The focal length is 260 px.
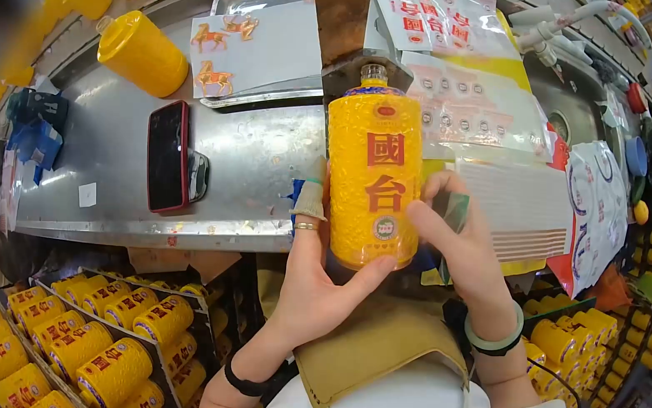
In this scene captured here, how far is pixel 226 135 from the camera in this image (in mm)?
342

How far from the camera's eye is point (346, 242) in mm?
223

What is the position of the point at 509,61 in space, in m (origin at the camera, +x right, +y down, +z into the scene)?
(0.322, -0.255, 0.315)

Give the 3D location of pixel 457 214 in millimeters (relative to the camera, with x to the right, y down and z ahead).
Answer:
(115, 8, 203)

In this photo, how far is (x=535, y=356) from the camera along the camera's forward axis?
368 mm

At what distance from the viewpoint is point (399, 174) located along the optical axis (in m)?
0.199

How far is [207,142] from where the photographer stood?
1.128ft

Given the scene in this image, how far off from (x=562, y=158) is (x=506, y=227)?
0.212 metres

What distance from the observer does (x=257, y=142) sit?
13.35 inches

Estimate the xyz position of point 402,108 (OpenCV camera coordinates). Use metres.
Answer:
(0.062, -0.078, 0.191)

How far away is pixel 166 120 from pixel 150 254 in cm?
46.2

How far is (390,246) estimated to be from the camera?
0.210 metres

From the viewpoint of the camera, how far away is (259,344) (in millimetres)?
222

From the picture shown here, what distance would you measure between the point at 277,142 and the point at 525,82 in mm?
439

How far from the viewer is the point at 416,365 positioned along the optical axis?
0.611 feet

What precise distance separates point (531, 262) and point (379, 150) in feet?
1.117
